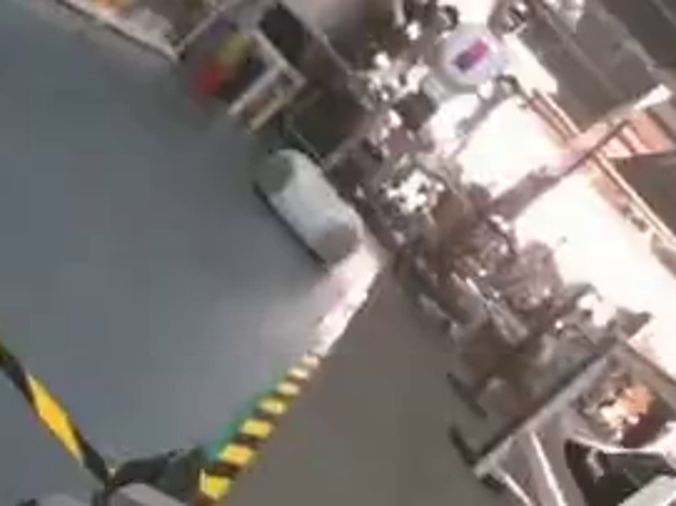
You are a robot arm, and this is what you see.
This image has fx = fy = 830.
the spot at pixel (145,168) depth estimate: 2.7 meters
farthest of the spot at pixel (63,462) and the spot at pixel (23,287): the spot at pixel (23,287)
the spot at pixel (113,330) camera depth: 1.5 meters
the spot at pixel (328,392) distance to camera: 2.4 meters
